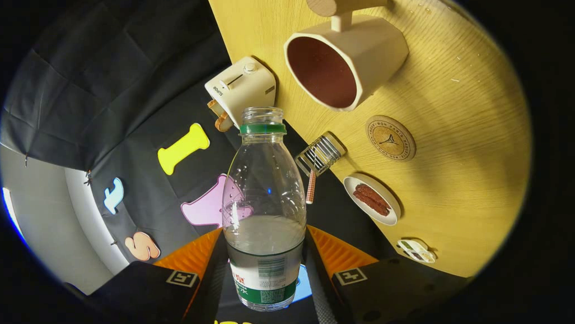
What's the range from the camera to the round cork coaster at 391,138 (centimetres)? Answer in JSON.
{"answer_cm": 26}
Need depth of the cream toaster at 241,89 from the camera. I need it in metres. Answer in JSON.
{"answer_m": 0.41}
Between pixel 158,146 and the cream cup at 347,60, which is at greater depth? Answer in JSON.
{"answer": "pixel 158,146"}
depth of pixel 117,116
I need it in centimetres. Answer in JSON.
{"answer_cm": 71}
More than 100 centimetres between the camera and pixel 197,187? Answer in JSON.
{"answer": false}
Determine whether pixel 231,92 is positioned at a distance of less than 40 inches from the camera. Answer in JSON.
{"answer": true}
